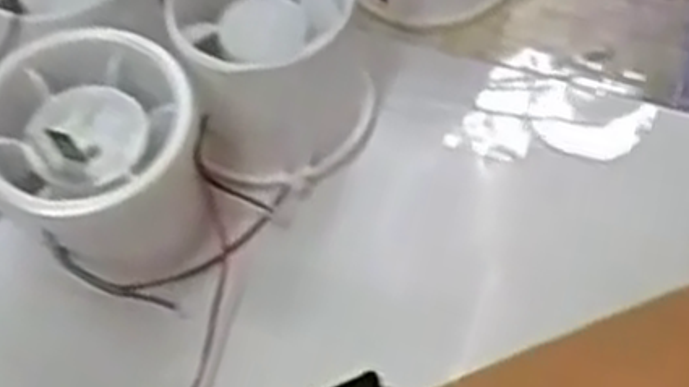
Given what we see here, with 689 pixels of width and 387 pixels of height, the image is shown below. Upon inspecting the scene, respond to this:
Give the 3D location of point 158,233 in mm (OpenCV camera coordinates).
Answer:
(-50, 11, 343)

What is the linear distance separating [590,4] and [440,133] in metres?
0.074

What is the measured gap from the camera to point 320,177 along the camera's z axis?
1.196 ft

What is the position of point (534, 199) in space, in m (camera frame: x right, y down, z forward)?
(0.054, 0.002, 0.363)

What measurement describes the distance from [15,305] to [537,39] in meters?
0.176

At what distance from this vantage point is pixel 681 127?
0.373m

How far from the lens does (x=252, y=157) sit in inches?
14.32

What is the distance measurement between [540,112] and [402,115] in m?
0.041

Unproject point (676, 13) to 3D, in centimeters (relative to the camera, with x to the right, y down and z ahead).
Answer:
(10.6, -5.7, 40.1)

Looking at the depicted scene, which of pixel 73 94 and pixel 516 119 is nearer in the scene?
pixel 73 94

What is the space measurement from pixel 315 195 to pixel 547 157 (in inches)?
2.68

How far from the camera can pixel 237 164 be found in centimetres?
36.5

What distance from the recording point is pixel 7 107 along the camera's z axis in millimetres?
329

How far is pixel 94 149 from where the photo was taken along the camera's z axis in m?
0.336

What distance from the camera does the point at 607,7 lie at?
404 millimetres

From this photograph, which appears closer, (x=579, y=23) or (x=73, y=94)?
(x=73, y=94)

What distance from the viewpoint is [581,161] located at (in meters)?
0.368

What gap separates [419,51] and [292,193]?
0.213ft

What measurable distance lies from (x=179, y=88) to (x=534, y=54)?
0.395 ft

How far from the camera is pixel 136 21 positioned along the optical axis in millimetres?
346
